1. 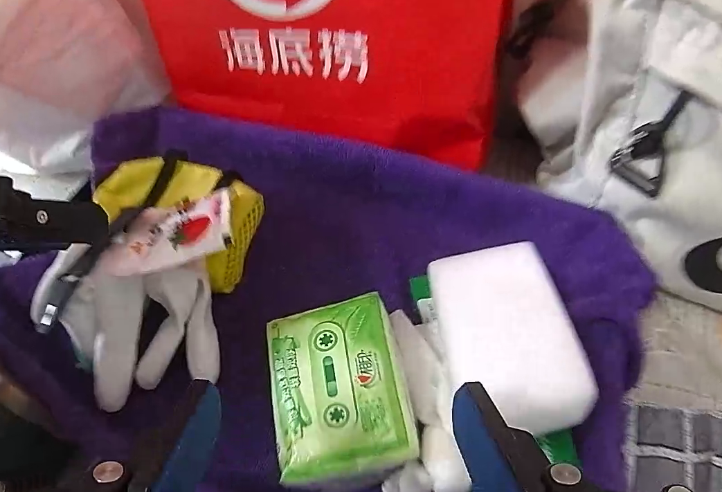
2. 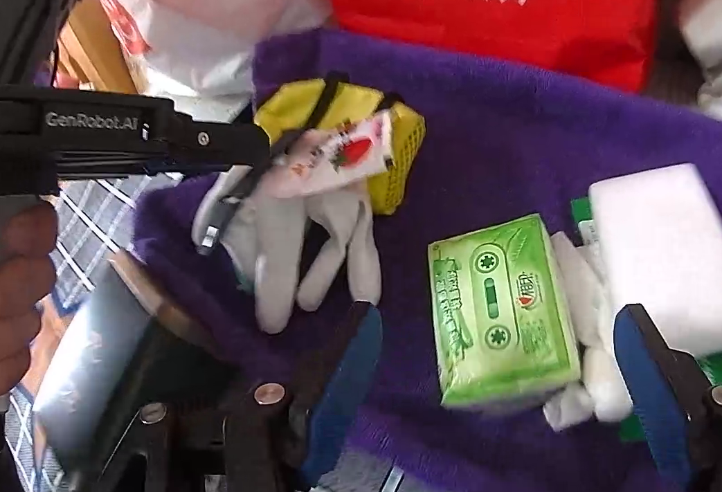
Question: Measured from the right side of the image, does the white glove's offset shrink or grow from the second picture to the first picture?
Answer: Grow.

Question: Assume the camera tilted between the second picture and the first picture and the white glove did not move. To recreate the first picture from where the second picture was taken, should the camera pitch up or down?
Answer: Up.

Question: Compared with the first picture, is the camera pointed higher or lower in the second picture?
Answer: Lower.

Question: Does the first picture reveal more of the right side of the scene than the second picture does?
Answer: Yes.

